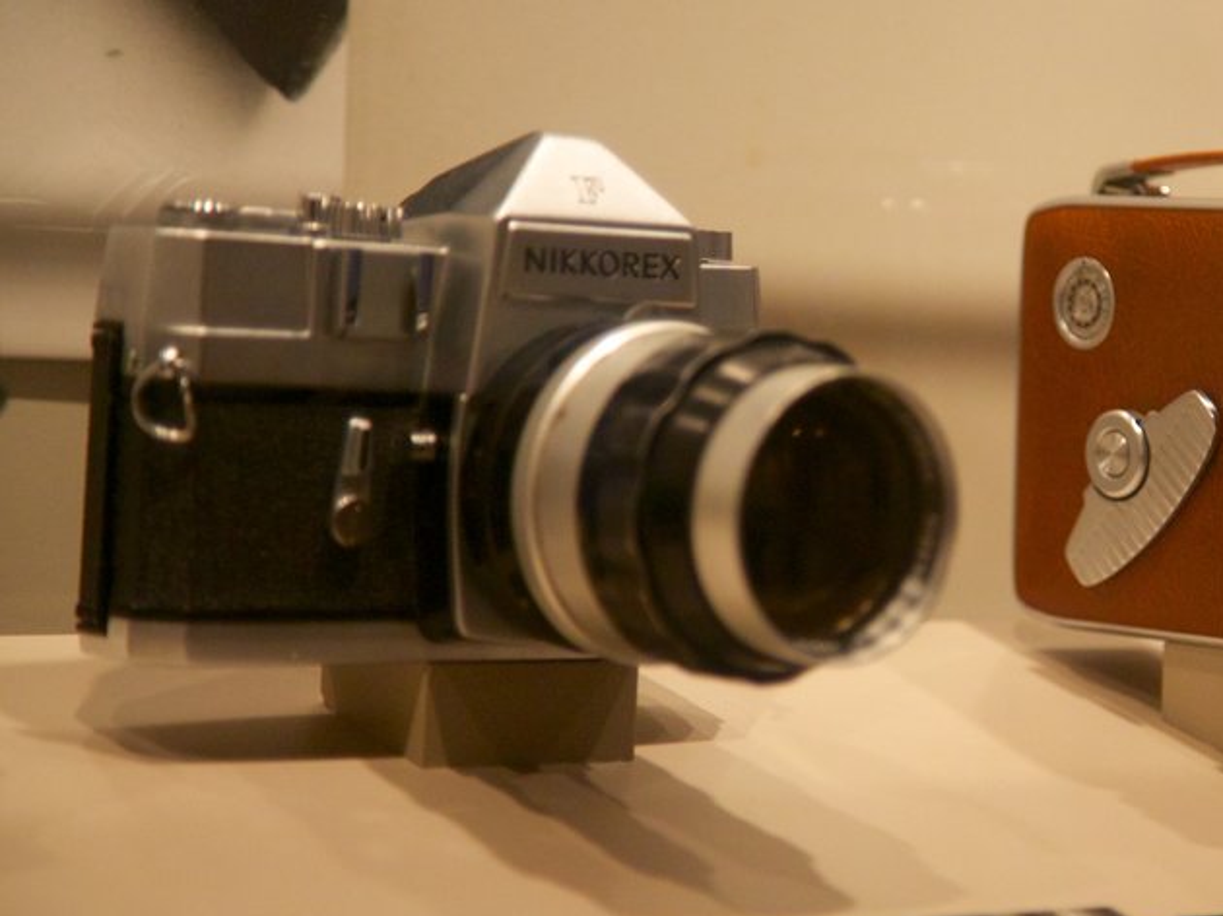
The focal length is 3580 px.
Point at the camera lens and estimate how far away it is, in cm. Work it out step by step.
Position in the image: (711, 497)
Endpoints: (468, 462), (948, 534)
Size in pixels = √((948 − 468)² + (534 − 462)²) = 485 px
Actual size ≈ 9.1 cm
Depth = focal length × actual size ÷ size in pixels = 3580 × 9.1 ÷ 485 = 67.2 cm
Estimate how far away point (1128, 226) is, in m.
0.840
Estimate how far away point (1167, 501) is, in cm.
83.0
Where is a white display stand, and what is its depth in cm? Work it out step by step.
Position in the image: (492, 709)
Endpoints: (325, 701), (631, 717)
Size in pixels = √((631 − 325)² + (717 − 701)²) = 306 px
Actual size ≈ 6.5 cm
Depth = focal length × actual size ÷ size in pixels = 3580 × 6.5 ÷ 306 = 76.0 cm
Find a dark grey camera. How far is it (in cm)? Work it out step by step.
Position in the image: (490, 441)
Endpoints: (96, 398), (948, 488)
Size in pixels = √((948 − 96)² + (488 − 398)²) = 857 px
Actual size ≈ 17.1 cm
Depth = focal length × actual size ÷ size in pixels = 3580 × 17.1 ÷ 857 = 71.4 cm
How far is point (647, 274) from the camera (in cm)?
73.6
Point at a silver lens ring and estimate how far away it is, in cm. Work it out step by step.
Position in the image: (563, 480)
Endpoints: (552, 623), (610, 328)
Size in pixels = √((610 − 552)² + (623 − 328)²) = 301 px
Actual size ≈ 5.8 cm
Depth = focal length × actual size ÷ size in pixels = 3580 × 5.8 ÷ 301 = 69.0 cm
